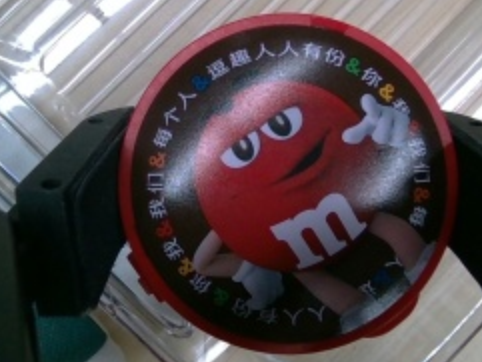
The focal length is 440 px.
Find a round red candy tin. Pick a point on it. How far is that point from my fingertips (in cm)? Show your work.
Where the fingertips would meet: pixel (290, 145), depth ~ 11.2 cm
Round red candy tin: pixel (289, 157), depth ~ 7.6 cm
Forward = object depth - fingertip depth = 7.6 - 11.2 = -3.6 cm
Right of the fingertips ~ -0.3 cm
Down from the fingertips ~ 0.1 cm
Straight-line distance = sqrt(forward**2 + right**2 + down**2) = sqrt((-3.6)**2 + (-0.3)**2 + 0.1**2) = 3.6 cm
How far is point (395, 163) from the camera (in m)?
0.077
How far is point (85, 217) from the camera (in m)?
0.071
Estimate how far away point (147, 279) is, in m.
0.079
